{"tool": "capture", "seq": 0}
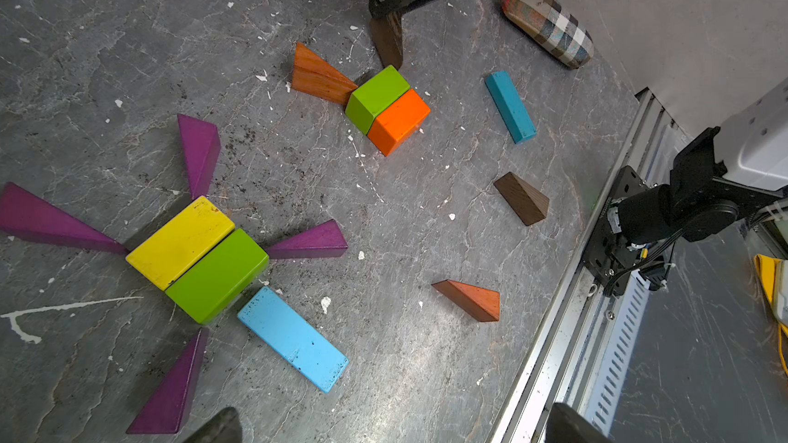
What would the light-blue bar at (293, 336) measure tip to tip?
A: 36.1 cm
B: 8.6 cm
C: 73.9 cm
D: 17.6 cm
B
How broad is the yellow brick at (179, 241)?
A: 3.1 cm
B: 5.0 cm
A
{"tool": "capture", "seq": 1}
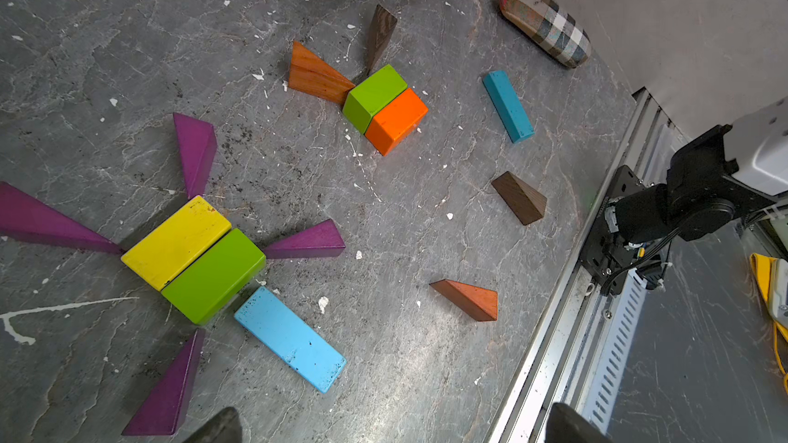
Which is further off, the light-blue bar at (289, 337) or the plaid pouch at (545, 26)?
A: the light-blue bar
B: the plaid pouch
B
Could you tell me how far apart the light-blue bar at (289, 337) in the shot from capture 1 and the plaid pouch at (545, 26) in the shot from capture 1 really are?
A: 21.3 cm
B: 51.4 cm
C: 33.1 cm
B
